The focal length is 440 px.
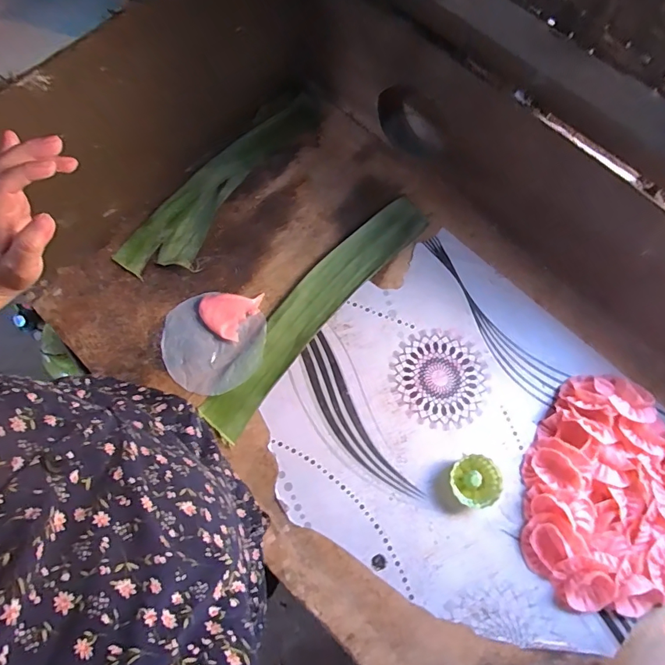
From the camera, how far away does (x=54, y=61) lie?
0.428 m

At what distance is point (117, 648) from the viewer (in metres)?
0.199

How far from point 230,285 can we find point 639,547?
0.601m

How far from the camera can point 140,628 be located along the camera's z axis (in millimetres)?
212

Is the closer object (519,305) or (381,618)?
(381,618)

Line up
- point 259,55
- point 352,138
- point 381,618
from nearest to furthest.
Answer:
point 381,618 → point 259,55 → point 352,138

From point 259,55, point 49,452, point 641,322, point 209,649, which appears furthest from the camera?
point 259,55

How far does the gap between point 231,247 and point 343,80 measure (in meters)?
0.321

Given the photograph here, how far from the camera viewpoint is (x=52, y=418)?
0.299 metres

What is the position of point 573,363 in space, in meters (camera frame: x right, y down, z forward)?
(0.328, 0.042, 0.601)

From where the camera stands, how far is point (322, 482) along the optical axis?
545mm

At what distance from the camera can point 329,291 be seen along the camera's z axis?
0.620 m

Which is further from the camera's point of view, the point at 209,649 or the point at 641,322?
the point at 641,322

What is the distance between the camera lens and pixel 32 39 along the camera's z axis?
43.5cm

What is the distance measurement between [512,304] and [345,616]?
45.4 cm

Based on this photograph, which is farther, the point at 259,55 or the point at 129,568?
the point at 259,55

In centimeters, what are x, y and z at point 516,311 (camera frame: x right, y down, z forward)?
(26.1, -2.9, 62.7)

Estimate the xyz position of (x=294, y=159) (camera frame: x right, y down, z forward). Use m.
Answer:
(-0.058, -0.268, 0.685)

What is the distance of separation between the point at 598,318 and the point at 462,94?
13.98 inches

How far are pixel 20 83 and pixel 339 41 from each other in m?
0.431

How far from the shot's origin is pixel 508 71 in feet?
1.838

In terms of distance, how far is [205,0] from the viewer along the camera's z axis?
0.507 metres

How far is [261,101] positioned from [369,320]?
38.6 cm
